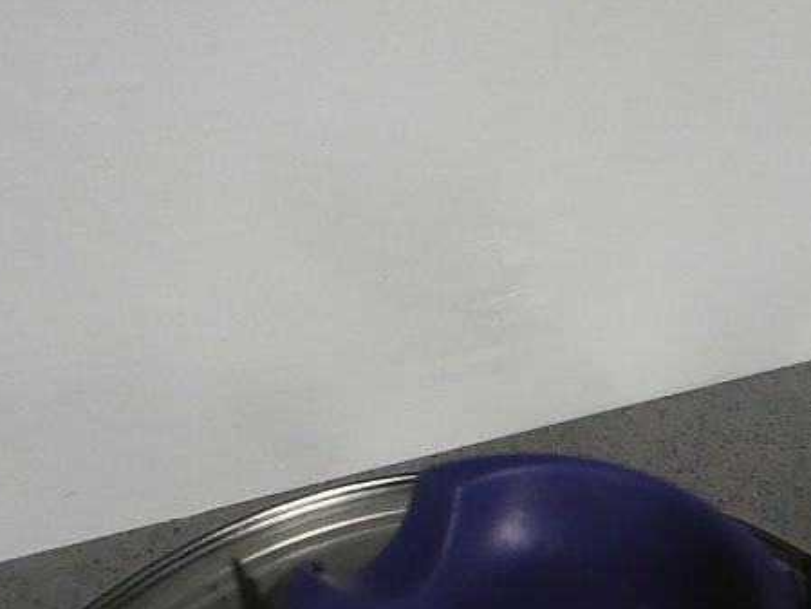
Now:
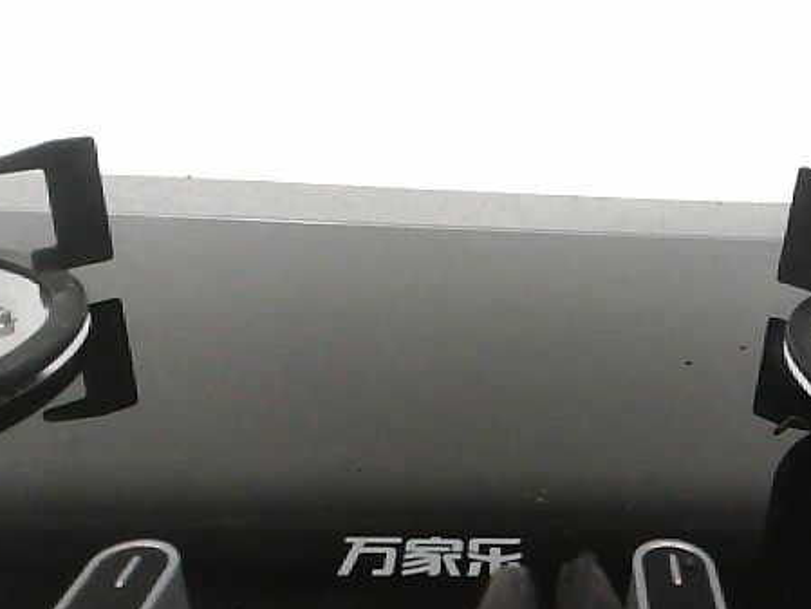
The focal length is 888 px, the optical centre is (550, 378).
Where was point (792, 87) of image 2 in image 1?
[249, 362]
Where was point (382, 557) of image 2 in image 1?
out of view
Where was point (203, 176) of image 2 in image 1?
out of view
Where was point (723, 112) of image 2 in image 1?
[155, 412]
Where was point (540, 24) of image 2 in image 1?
out of view
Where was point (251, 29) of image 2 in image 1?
out of view
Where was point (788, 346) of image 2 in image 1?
out of view
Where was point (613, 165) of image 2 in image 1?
out of view
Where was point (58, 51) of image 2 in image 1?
out of view
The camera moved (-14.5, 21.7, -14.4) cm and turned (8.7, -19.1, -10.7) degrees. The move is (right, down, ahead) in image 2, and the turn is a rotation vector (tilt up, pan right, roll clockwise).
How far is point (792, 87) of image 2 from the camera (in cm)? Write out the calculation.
In image 1: (249, 362)
Lens distortion: small
Corrected for the turn = (249, 362) rotated by (-8.7, 19.1, 10.7) degrees = (549, 469)
Disparity in y = 469 − 87 = 382 px
Pixels from centre = 469 − 378 = 91 px
Depth = (focal length × move down − pixels from centre × move ahead) ÷ disparity = (888 × 21.7 − 91 × (-14.4)) ÷ 382 = (19269.6 − (-1310.4)) ÷ 382 = 20580 ÷ 382 = 53.9 cm
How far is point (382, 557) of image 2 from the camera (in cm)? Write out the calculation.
In image 1: out of view, so can't triangulate
Depth ≈ 23.4 cm
